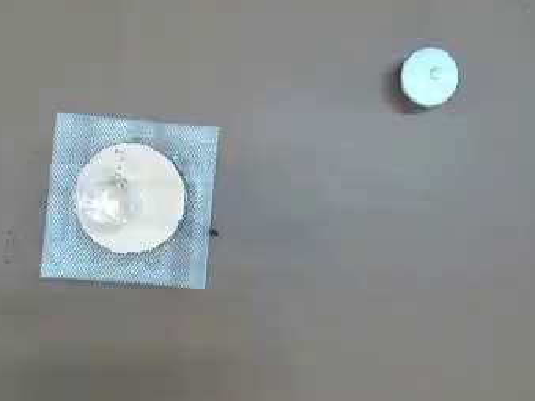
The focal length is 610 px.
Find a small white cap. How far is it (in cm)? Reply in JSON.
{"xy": [427, 69], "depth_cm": 55.7}
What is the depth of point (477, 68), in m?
0.590
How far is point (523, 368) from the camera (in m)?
0.601
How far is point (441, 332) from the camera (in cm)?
60.0
